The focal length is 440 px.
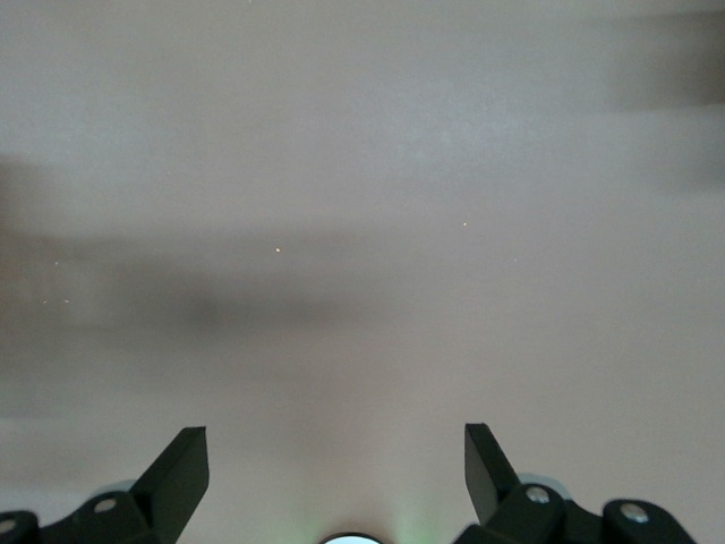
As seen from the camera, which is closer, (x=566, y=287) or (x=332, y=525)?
(x=566, y=287)

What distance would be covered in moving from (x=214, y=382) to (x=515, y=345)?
42.9 centimetres

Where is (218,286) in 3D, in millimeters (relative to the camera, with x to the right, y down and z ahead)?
(-201, 17, 598)

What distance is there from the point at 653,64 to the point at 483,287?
32.7 centimetres

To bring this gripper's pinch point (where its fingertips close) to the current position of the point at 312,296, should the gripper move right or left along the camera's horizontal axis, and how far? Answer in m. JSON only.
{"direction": "left", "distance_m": 0.061}

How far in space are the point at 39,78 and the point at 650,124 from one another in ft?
2.481

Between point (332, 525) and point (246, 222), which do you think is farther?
point (332, 525)

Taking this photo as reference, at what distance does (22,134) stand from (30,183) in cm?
6.2

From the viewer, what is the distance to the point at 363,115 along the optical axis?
0.538 m

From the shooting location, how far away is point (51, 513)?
0.704 m

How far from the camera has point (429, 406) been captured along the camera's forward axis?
24.56 inches

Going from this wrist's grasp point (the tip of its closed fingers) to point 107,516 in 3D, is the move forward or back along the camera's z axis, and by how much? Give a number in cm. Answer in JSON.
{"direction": "back", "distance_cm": 6.4}

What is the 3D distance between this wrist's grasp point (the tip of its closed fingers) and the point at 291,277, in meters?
0.439

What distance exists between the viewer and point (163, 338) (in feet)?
2.034

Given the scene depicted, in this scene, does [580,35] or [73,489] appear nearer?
[580,35]

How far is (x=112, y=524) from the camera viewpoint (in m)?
0.098

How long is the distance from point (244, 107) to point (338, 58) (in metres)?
0.130

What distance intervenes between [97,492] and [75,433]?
107mm

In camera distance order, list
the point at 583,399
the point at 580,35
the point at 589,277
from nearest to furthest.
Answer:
the point at 580,35 → the point at 589,277 → the point at 583,399

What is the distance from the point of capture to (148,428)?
0.655 m

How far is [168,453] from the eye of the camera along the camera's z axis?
13.1 cm

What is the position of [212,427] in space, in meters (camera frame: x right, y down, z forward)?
(-0.228, 0.229, 0.650)

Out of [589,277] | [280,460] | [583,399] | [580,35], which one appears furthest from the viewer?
[280,460]

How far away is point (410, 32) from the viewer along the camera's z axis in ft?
1.684

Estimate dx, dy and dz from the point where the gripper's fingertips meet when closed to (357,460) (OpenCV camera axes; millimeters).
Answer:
(-1, 219, 487)

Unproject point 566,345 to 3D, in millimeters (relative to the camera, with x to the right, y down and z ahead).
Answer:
(274, 97, 592)

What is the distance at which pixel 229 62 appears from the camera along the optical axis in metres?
0.531
